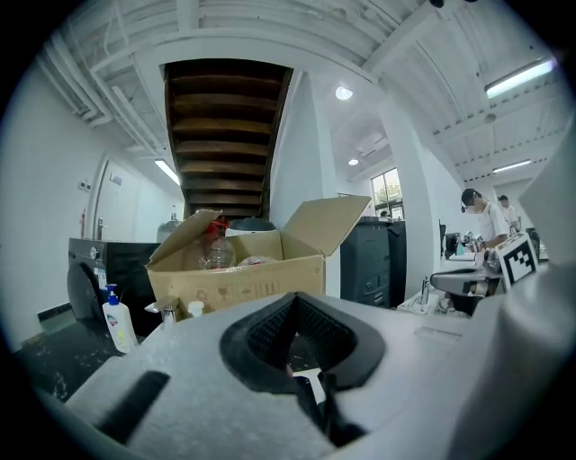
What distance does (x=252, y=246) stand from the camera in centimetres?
85.2

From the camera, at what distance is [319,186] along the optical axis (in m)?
0.75

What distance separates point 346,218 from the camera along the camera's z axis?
0.44 metres

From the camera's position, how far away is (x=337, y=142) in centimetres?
454.3

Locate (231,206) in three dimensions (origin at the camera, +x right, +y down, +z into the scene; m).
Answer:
(-1.004, -0.373, 2.136)

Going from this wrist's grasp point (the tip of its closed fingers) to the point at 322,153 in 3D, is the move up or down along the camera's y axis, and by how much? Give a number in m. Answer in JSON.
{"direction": "up", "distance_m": 0.500}

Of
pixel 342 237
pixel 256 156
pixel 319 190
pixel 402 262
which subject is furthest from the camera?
pixel 256 156

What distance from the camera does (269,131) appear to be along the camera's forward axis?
4.413 feet

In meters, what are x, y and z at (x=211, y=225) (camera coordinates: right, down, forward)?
(-0.421, -0.013, 0.654)

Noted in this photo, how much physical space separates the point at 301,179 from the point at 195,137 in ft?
4.67

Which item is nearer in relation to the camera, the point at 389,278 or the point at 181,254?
the point at 181,254

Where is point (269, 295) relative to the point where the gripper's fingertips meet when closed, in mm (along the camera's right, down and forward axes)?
(-68, 126, 230)

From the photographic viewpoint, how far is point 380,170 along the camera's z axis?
531.7cm

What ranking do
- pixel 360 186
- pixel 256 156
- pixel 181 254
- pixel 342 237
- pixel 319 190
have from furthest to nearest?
pixel 360 186 → pixel 256 156 → pixel 319 190 → pixel 181 254 → pixel 342 237

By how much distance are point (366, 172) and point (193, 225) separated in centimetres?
738.4

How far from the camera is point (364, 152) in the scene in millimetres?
4909

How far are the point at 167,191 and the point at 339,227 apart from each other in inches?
151.98

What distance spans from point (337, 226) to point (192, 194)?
222.5cm

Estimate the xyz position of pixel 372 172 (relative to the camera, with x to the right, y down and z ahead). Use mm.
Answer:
(3865, -2697, 5760)

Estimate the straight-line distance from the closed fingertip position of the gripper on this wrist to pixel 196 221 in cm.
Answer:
40.9

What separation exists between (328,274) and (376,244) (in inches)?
20.49

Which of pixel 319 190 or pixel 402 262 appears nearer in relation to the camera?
pixel 319 190

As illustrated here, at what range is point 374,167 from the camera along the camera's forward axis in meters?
5.53

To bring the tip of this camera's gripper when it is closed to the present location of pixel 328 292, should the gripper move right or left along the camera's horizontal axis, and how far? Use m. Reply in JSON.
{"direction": "right", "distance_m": 0.187}

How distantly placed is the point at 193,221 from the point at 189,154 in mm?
1662

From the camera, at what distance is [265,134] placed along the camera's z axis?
136.6cm

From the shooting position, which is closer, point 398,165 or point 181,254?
point 181,254
